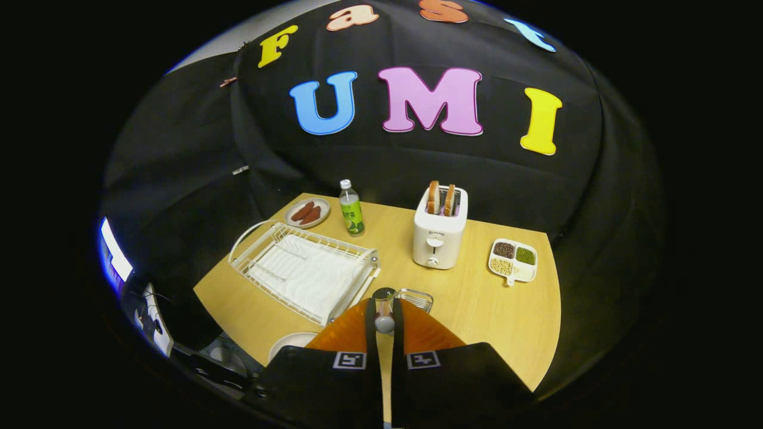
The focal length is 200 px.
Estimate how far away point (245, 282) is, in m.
0.477
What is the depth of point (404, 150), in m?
0.655
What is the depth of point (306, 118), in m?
0.659
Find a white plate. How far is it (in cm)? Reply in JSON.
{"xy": [290, 340], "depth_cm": 30.7}
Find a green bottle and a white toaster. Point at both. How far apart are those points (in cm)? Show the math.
Green bottle: at (351, 208), depth ≈ 55.6 cm
White toaster: at (440, 229), depth ≈ 40.7 cm
Difference in the image plane ≈ 22.5 cm
Depth difference = 55.6 − 40.7 = 14.9 cm
Distance = √(difference in the image plane² + depth difference²) = √(22.5² + 14.9²) = 27.0 cm
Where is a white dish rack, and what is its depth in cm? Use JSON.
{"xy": [304, 268], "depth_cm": 51.2}
